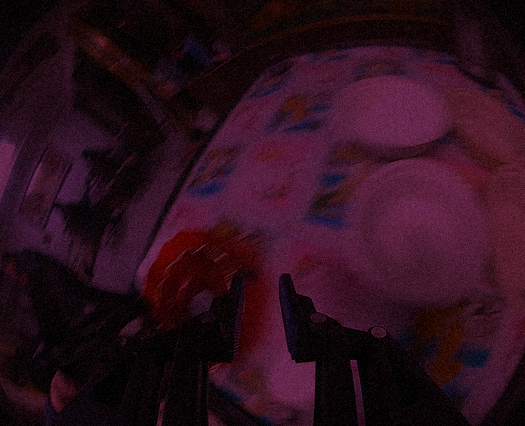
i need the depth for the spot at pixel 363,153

0.223 metres

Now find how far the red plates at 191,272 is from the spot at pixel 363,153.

0.293 metres

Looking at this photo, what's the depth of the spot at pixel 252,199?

0.295 metres

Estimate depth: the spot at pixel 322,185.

0.239 metres

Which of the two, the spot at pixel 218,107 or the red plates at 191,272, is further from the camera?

the spot at pixel 218,107

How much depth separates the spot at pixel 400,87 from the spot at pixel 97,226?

2.383 metres

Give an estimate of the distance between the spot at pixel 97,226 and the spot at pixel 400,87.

3.746 metres

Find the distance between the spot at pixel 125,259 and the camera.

2.198 metres

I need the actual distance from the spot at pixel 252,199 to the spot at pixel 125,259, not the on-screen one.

2.630 metres

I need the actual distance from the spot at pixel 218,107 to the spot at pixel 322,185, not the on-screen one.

1.678 metres

